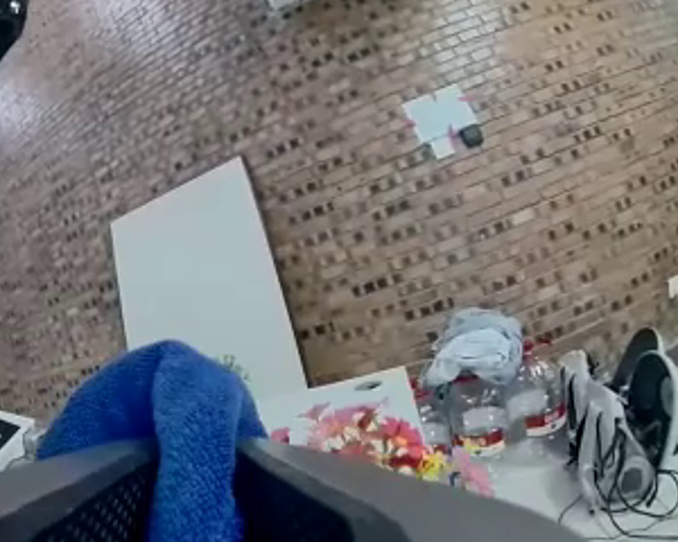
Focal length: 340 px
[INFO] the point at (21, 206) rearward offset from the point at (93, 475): 1.7 m
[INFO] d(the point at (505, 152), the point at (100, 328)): 2.4 m
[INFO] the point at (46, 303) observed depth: 1.8 m
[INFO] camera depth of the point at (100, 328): 1.7 m
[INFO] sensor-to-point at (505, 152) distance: 1.7 m
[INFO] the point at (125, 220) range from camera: 1.7 m
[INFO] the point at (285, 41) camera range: 1.7 m
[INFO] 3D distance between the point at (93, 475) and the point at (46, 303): 2.6 m
